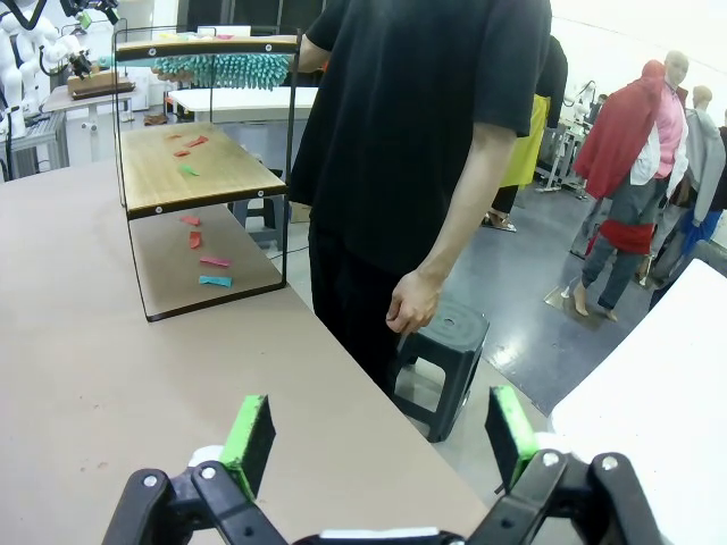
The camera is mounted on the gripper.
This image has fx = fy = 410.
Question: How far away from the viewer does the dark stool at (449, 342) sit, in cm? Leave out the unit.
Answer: 123.5

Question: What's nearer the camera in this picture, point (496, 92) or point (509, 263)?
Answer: point (496, 92)

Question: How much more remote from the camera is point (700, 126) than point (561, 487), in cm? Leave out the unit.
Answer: 194.1

